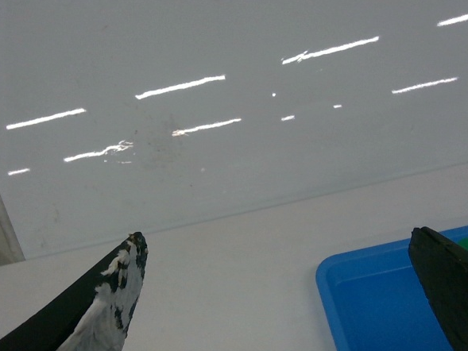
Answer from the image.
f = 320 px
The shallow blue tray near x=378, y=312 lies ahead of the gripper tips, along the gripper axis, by 16.9 cm.
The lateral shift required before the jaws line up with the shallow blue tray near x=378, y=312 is 14.7 cm to the right.
